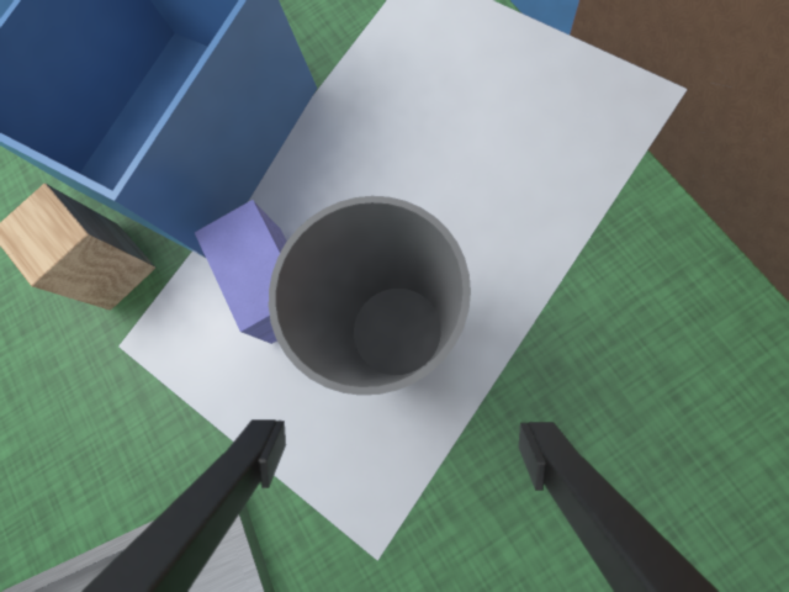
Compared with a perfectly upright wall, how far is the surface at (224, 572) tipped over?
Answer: 90 deg
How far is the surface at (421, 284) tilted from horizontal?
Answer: 83 deg
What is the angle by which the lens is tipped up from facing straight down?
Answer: 16 deg
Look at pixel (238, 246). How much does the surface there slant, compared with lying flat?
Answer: 0 deg
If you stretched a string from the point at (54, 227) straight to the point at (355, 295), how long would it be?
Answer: 0.16 m
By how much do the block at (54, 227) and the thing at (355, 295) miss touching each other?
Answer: 0.13 m
